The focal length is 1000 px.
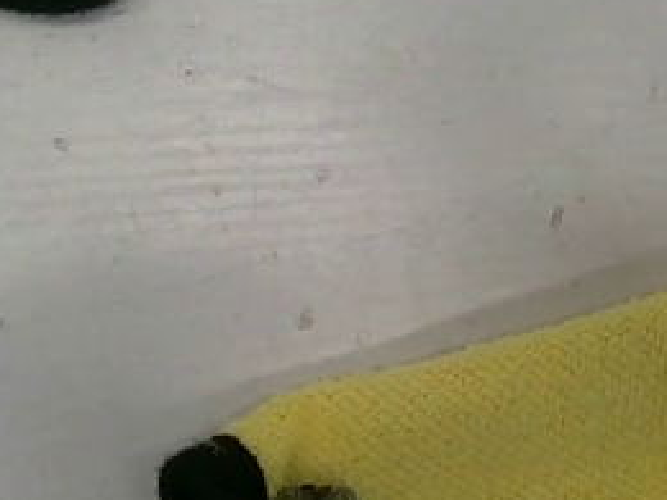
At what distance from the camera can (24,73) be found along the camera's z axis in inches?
5.86

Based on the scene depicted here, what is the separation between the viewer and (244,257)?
153mm

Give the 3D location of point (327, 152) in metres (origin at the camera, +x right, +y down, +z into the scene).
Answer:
(-0.001, -0.015, 0.156)

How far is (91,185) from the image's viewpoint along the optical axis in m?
0.150

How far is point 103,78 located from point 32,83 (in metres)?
0.010

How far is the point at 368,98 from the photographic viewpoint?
15.8 cm

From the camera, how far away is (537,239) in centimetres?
16.1

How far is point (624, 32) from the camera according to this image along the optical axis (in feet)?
0.544

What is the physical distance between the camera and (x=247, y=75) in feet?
0.507

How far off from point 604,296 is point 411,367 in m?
0.035

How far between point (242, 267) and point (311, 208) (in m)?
0.014

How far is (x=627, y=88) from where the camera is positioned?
165 mm

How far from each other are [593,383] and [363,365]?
38 mm

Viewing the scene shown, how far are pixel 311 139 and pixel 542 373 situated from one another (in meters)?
0.051

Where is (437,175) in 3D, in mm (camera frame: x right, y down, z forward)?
(16, -11, 159)

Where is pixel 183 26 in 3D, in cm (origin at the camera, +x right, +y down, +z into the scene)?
(-2.2, -3.3, 15.3)

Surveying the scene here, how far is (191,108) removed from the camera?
0.501 feet
